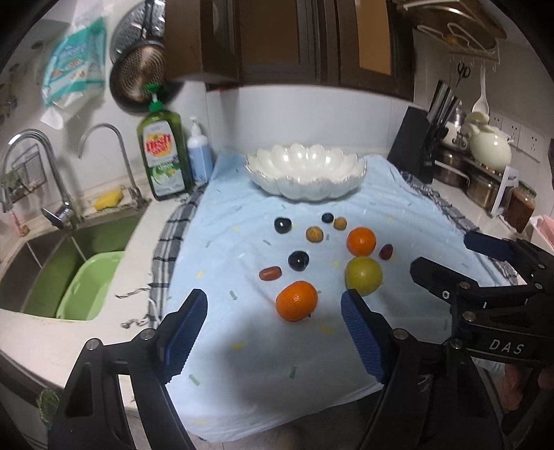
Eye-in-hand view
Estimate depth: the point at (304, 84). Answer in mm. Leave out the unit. 564
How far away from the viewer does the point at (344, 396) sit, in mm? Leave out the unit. 147
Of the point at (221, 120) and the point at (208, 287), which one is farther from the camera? point at (221, 120)
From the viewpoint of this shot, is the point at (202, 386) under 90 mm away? nope
